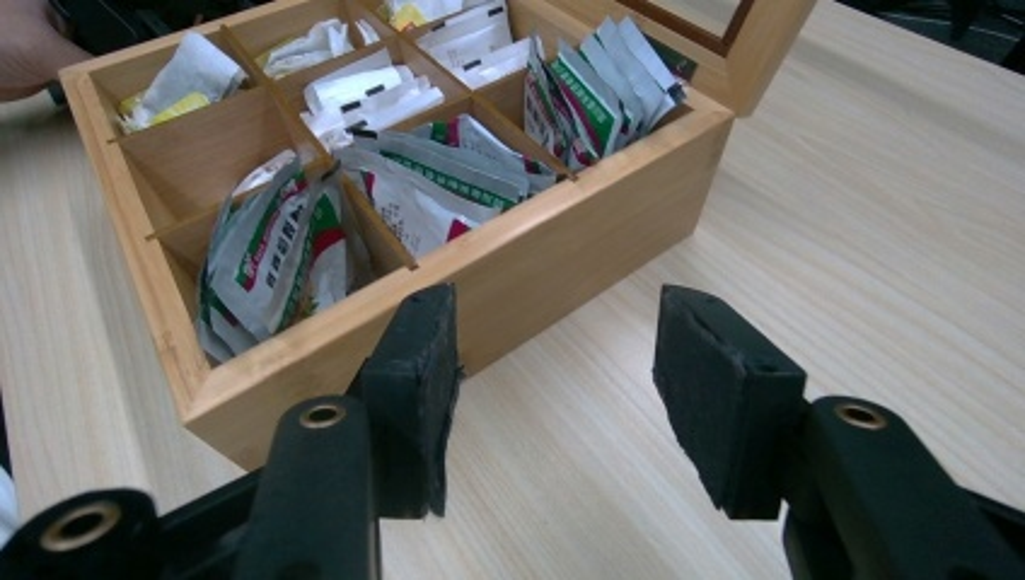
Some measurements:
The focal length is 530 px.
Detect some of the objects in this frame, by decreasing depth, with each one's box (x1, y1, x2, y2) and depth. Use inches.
white paper packet: [418, 2, 512, 70]; 11.2 in
white paper packet: [452, 39, 529, 89]; 10.6 in
white paper packet: [305, 48, 392, 114]; 10.6 in
white paper packet: [305, 65, 413, 114]; 10.3 in
wooden compartment box: [63, 0, 812, 469]; 9.7 in
white paper packet: [232, 150, 297, 196]; 9.4 in

